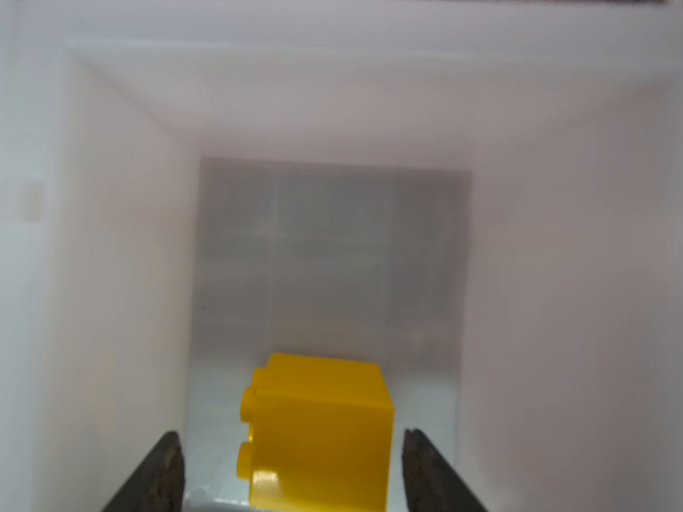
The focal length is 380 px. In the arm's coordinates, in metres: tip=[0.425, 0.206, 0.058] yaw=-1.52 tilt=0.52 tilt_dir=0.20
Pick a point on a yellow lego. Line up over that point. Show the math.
Yellow lego: at (317, 406)
Spot straight below the gripper: (289, 435)
Error right in the image: about 0.007 m
Error up in the image: about 0.008 m
Image right, in the arm's axes = (cos(yaw), sin(yaw)) = (cos(-1.52), sin(-1.52)) = (0.051, -0.999)
Image up, in the arm's axes = (-sin(yaw), cos(yaw)) = (0.999, 0.051)
Move = error right * image right + error up * image up = 0.007 * (0.051, -0.999) + 0.008 * (0.999, 0.051) = (0.008, -0.007) m
New position = tip + move = (0.425, 0.206) + (0.008, -0.007) = (0.433, 0.199) m
Length of the move = sqrt(0.008^2 + (-0.007)^2) = 0.011 m
Already lined up (within 0.02 m)? 0.011 < 0.02, so yes
